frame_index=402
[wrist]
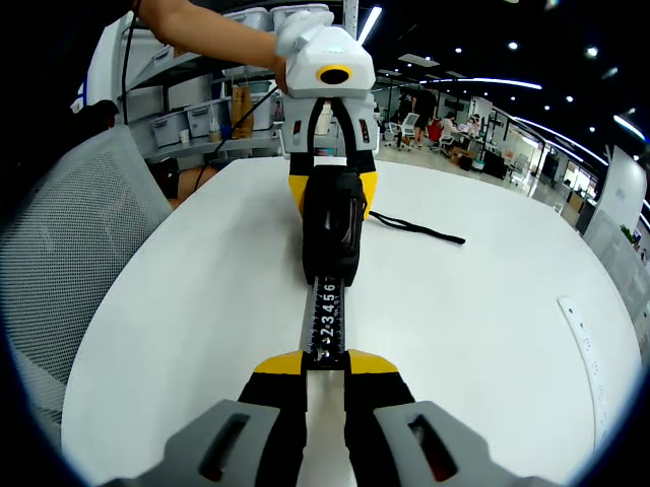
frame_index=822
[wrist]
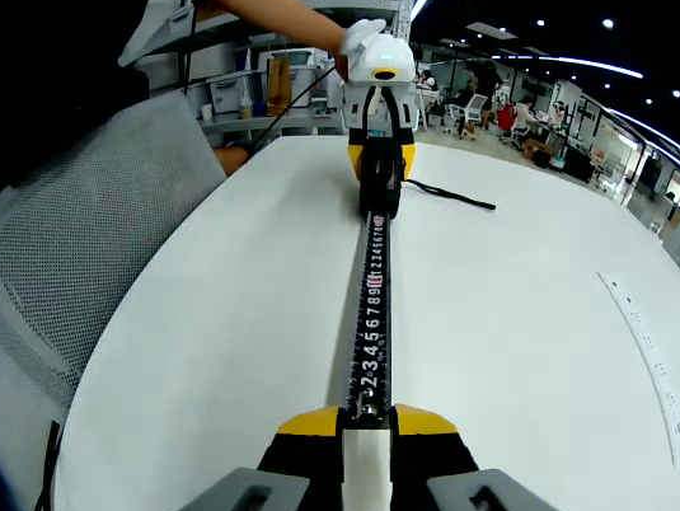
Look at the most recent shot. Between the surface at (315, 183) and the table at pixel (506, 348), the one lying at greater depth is the surface at (315, 183).
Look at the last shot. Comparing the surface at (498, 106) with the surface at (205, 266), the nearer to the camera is the surface at (205, 266).
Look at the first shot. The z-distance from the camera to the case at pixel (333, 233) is fifteen centimetres.
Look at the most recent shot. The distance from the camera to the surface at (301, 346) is eighteen centimetres.
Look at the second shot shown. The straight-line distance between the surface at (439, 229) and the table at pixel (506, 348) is seventeen centimetres.
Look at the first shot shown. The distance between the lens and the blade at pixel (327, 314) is fourteen centimetres.
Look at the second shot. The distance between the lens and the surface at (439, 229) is thirty centimetres.
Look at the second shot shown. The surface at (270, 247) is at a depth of twenty-seven centimetres.
